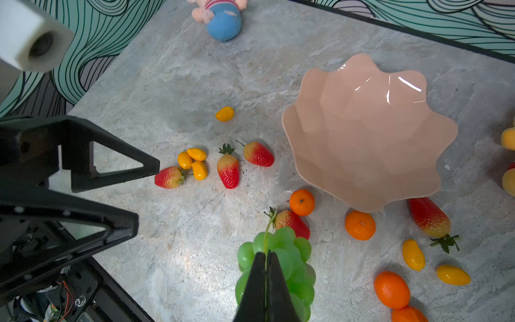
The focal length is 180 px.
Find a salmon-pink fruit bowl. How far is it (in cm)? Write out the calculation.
Position in the image: (367, 133)
Endpoints: (343, 202), (387, 72)
Size in pixels = √((387 - 343)² + (202 - 72)²) = 137 px
Actual size ≈ 23.4 cm
Depth = focal length · actual size / size in pixels = 180 · 23.4 / 137 = 30.7 cm
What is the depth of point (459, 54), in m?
0.372
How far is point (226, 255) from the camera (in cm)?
31.4
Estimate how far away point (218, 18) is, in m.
0.405
